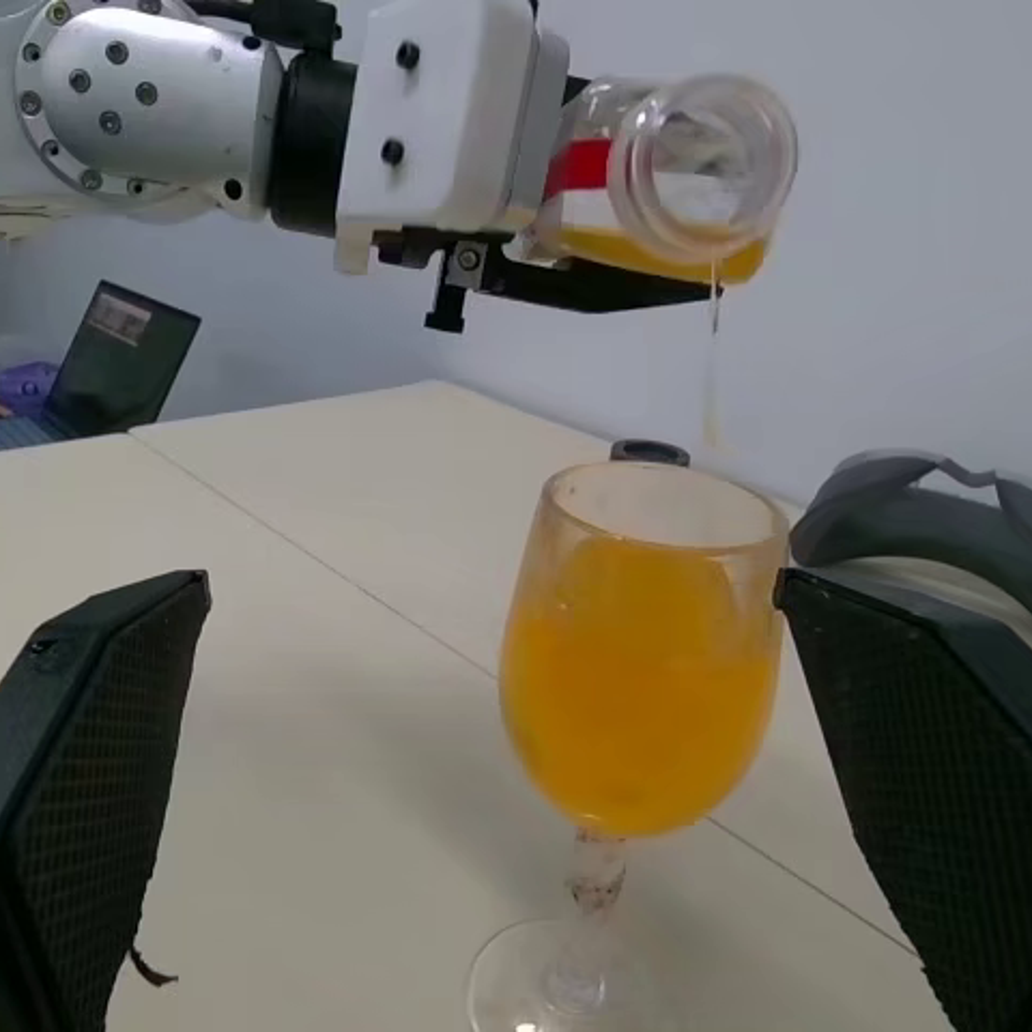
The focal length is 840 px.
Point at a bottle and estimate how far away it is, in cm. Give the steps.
Location: (669, 177)
Endpoints: (651, 270), (677, 83)
Size in the image = √((677 − 651)² + (270 − 83)²) = 189 px
Real size ≈ 4.0 cm
Depth = focal length × real size ÷ size in the image = 840 × 4.0 ÷ 189 = 17.8 cm
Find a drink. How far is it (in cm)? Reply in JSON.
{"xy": [641, 654], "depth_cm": 18.5}
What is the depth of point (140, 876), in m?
0.078
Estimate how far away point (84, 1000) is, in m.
0.067
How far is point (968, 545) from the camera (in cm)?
51.0
